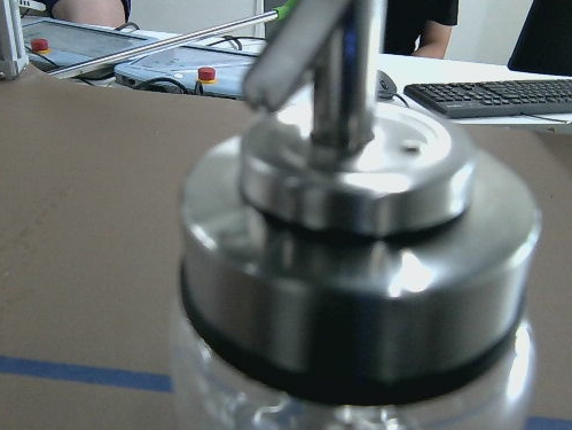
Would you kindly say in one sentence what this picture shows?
A shiny metal-topped clear container stands close to the camera on a brown surface with blue stripes, with a black keyboard, devices with red buttons and partly visible people behind it.
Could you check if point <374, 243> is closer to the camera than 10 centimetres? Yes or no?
no
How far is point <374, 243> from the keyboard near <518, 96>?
90.2 centimetres
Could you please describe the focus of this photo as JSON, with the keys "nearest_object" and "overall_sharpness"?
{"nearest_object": "blurry", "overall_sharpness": "mixed, with the close foreground out of focus"}
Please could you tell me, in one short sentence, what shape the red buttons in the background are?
The red buttons look round, like short cylinders.
